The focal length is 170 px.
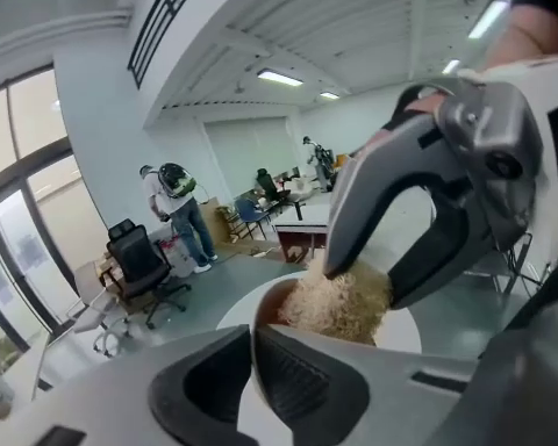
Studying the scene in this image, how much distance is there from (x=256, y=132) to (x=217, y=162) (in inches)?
64.78

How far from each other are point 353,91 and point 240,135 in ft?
12.335

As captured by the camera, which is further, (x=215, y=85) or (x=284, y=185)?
(x=284, y=185)

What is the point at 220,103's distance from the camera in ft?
11.522

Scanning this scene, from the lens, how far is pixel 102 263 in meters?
1.630

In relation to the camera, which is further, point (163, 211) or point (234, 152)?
point (234, 152)

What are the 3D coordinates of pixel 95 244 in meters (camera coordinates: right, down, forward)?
(-2.767, 0.261, 1.798)

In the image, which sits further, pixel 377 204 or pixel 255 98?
pixel 255 98

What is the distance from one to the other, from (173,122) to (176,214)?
2.102 meters

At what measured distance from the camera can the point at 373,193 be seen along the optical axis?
0.305 ft

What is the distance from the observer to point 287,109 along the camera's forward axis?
5656 mm

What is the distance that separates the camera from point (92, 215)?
5.856 feet

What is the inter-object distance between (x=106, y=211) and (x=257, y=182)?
3.381 metres

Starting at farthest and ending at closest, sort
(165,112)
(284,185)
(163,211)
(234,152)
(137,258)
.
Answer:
(284,185) > (234,152) > (165,112) > (163,211) > (137,258)

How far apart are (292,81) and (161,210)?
310.8 cm

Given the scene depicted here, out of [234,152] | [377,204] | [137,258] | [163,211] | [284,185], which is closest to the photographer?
[377,204]

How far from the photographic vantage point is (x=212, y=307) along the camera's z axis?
4.714 feet

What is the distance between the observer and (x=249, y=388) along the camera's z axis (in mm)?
265

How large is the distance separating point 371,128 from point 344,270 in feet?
20.877

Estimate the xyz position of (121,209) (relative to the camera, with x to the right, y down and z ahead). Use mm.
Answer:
(-2348, -263, 2018)

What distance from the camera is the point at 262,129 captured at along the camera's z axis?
184.35 inches

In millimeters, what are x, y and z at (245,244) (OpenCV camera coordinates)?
(-534, 346, 2769)

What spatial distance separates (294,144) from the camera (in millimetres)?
5650
